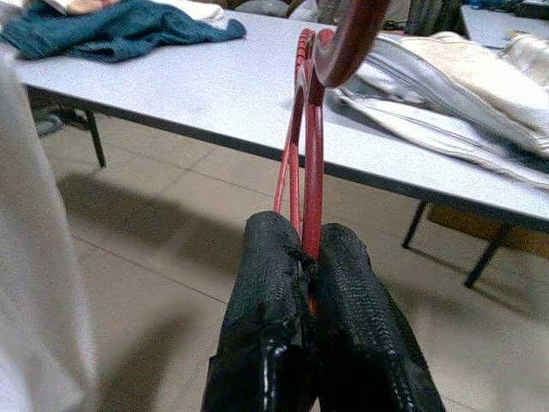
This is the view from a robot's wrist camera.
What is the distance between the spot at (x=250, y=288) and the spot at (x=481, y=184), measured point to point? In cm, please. 35.3 cm.
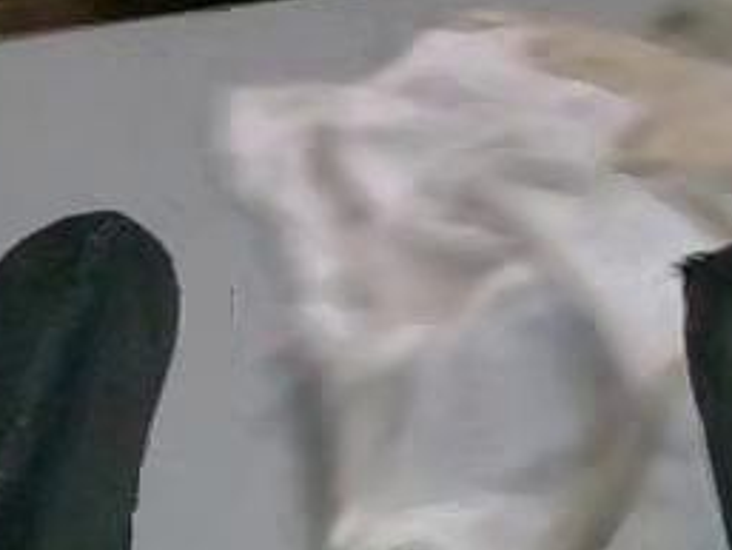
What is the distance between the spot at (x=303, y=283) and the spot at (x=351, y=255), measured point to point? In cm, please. 2.3 cm.
